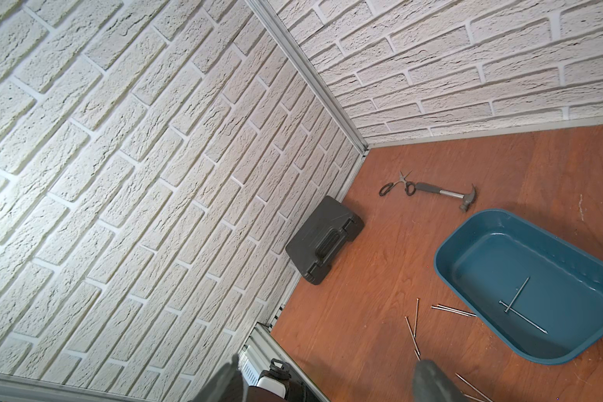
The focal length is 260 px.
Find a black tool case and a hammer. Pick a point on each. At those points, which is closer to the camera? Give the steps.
Black tool case: pixel (332, 226), depth ~ 80.5 cm
Hammer: pixel (423, 186), depth ~ 70.2 cm
Compare the depths: 70.2 < 80.5
Closer to the camera: hammer
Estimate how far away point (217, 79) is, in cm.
70.4
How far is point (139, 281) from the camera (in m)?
0.666
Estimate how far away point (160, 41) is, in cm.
61.6
